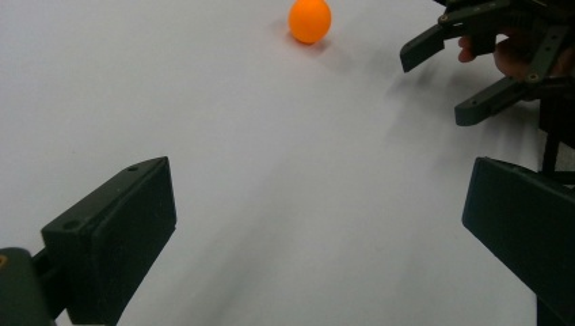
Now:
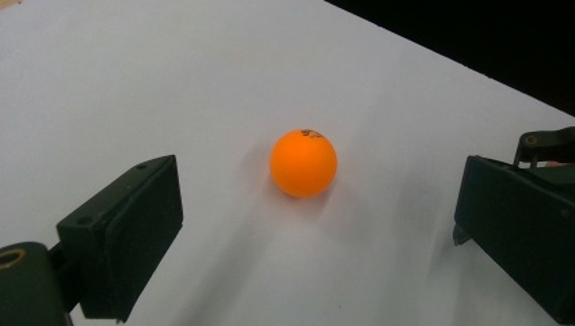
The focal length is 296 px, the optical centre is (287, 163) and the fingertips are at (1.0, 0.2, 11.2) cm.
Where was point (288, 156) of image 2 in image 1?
[301, 8]
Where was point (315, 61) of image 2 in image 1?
out of view
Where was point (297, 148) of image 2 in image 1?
[307, 4]
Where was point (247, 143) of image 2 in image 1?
[273, 18]
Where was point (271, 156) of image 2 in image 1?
[290, 14]
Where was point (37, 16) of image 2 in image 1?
out of view
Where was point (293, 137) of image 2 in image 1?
out of view
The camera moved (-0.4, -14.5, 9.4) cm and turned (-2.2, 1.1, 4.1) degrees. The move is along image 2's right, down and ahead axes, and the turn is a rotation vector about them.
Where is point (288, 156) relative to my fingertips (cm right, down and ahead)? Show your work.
Match in image 1: (301, 8)
Lens distortion: small
Without the rotation = (301, 8) rotated by (2.2, -1.1, -4.1) degrees = (284, -7)
Parallax in y = -7 − 156 = -163 px
Pixels from centre = -7 − 163 = -170 px
Depth = (focal length × move down − pixels from centre × move ahead) / parallax = (296 × (-14.5) − (-170) × 9.4) / (-163) = (-4292 − (-1598)) / (-163) = -2694 / (-163) = 16.5 cm
Right of the camera = (x − centre x) × depth / focal length = (288 − 287) × 16.5 / 296 = 0.1 cm
Down from the camera = (y − centre y) × depth / focal length = (156 − 163) × 16.5 / 296 = -0.4 cm
From the fingertips = (right, down, depth) − fingertips = (0.1, -0.4, 16.5) − (1.0, 0.2, 11.2) = (-0.9, -0.6, 5.3) cm
Between the fingers? no
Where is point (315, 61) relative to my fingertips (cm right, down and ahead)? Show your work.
Match in image 1: out of view, so can't triangulate
Estimated depth ≈ 25.7 cm
Right of the camera = (x − centre x) × depth / focal length = (315 − 287) × 25.7 / 296 = 2.4 cm
Down from the camera = (y − centre y) × depth / focal length = (61 − 163) × 25.7 / 296 = -8.9 cm
From the fingertips = (right, down, depth) − fingertips = (2.4, -8.9, 25.7) − (1.0, 0.2, 11.2) = (1.4, -9.1, 14.5) cm
Between the fingers? no
